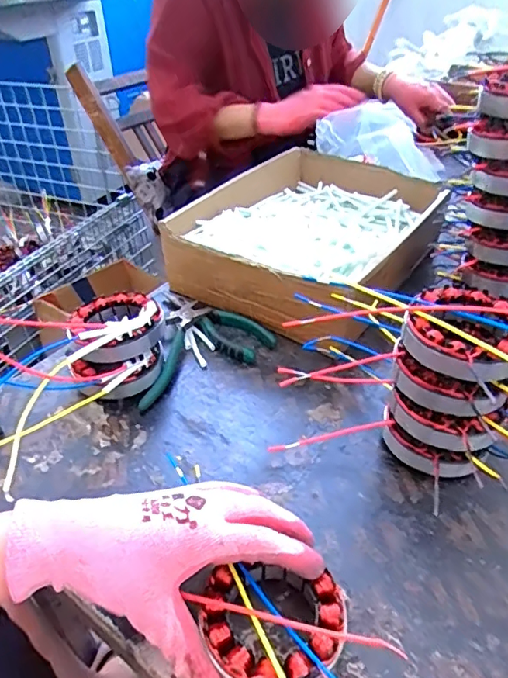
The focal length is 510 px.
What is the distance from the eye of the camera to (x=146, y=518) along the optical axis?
0.961ft

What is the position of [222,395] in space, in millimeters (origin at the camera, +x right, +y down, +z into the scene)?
(-30, 54, 491)

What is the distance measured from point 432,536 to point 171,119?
0.88m

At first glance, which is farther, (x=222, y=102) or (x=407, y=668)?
(x=222, y=102)

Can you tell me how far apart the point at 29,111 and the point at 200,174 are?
65.8cm

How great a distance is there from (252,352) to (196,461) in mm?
139

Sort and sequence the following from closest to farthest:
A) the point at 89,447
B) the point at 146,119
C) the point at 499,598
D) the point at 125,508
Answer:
the point at 125,508, the point at 499,598, the point at 89,447, the point at 146,119

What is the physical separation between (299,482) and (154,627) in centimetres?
16.6

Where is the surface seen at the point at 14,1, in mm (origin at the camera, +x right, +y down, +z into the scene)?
(-677, -951, 1446)

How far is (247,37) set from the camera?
913 mm

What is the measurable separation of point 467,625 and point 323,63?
1.04 metres

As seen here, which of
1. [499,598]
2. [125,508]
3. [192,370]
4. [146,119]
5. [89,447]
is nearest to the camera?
[125,508]

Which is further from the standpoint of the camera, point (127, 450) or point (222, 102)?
point (222, 102)

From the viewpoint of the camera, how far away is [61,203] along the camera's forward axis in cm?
143.5

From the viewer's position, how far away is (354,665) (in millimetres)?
309

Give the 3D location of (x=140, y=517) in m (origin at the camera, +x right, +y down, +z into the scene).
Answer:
(-0.065, 0.103, 0.295)

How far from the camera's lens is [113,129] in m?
1.17

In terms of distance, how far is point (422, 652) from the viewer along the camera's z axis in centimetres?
31.5

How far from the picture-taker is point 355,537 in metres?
0.38

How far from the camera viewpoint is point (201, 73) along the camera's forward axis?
0.94 metres

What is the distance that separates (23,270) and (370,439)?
0.95 m

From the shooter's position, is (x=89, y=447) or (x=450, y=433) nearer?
(x=450, y=433)

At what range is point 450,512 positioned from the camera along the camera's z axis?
38.9 cm
